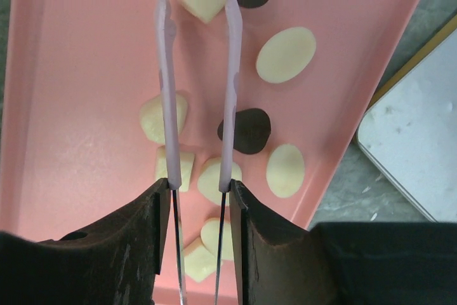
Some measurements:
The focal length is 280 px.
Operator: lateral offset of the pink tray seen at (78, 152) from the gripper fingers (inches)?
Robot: Left 3.3 inches
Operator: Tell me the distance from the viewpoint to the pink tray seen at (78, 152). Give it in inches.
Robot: Around 7.3 inches
